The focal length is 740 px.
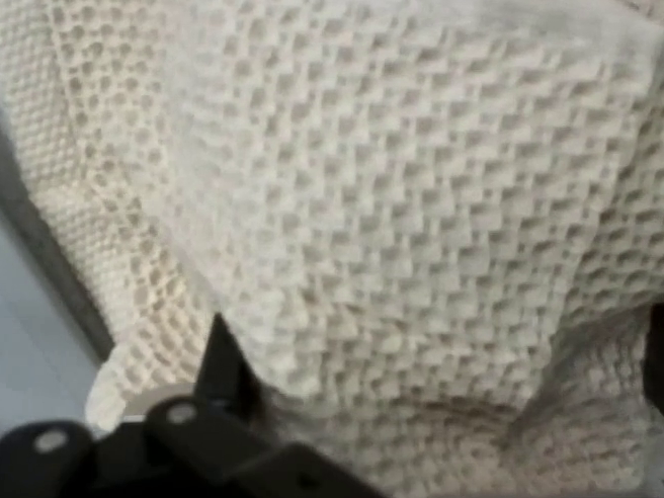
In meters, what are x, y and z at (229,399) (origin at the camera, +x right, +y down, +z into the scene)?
(-0.017, 0.025, 0.122)

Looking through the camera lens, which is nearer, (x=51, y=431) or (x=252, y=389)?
(x=51, y=431)

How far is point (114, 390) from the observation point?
17.0 cm

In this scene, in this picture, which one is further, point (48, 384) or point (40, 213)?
point (48, 384)

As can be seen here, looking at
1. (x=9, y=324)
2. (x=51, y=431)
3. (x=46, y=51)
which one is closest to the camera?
(x=51, y=431)

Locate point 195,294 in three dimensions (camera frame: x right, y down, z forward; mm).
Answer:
(-32, 11, 175)

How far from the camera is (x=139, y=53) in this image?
0.162m

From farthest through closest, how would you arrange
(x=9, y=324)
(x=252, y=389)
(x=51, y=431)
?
(x=9, y=324), (x=252, y=389), (x=51, y=431)

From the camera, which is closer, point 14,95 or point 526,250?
point 526,250

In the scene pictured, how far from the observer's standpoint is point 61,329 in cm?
18.0

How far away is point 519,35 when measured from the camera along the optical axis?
11.6 cm

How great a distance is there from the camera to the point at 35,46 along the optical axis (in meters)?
0.168

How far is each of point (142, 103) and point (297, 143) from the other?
0.056m

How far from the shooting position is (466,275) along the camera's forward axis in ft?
0.414

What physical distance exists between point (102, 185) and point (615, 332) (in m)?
0.120

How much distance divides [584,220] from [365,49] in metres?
0.045

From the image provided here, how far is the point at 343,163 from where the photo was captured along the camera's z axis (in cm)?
12.3

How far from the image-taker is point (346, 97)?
0.122 metres

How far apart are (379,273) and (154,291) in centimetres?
7.4

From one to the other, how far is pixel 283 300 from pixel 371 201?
0.024 metres

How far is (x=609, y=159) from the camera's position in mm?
120

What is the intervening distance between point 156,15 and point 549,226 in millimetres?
92

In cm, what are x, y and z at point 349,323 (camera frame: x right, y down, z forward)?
(0.3, 1.3, 12.9)
